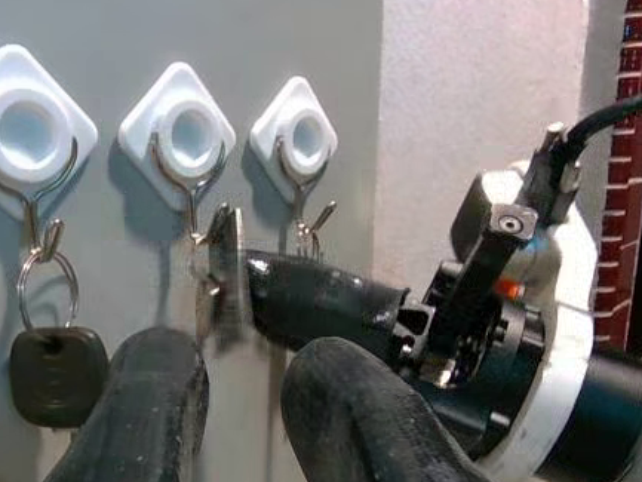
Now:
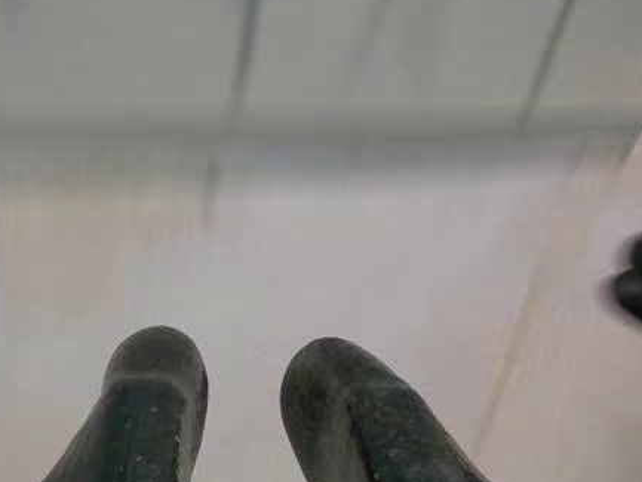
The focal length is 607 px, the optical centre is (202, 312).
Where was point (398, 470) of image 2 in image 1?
on the gripper
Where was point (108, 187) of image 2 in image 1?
out of view
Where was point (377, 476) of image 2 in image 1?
on the gripper
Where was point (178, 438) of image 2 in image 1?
on the gripper
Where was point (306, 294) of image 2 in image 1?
out of view
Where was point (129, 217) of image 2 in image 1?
out of view
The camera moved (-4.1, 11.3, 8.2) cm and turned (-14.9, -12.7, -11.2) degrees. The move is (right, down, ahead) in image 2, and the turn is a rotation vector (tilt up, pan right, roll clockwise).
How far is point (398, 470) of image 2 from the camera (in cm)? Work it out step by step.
Match in image 1: it moves with the camera, so can't triangulate
Depth by eye ≈ 6.3 cm
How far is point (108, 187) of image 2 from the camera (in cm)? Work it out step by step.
Match in image 1: out of view, so can't triangulate
Depth by eye ≈ 17.5 cm
